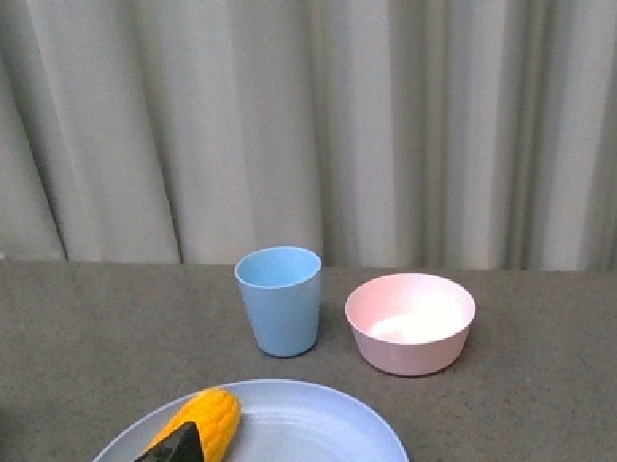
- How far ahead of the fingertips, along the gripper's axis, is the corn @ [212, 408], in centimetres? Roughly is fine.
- 28 centimetres
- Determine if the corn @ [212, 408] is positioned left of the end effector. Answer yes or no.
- yes
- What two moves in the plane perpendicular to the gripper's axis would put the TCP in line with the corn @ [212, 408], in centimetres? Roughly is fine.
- left by 15 centimetres and down by 23 centimetres
